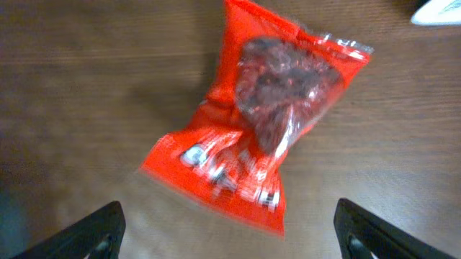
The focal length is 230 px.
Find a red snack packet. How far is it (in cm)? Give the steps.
Pixel: (289, 68)
Edges: (209, 206), (298, 25)
Apparent span = √((298 − 209)² + (206 − 25)²) = 202 px
Physical span ≈ 14.0 cm
Depth = focal length × physical span ÷ apparent span = 230 × 14.0 ÷ 202 = 15.9 cm
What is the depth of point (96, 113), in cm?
21.9
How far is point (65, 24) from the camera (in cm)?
21.0
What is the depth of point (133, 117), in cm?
21.5
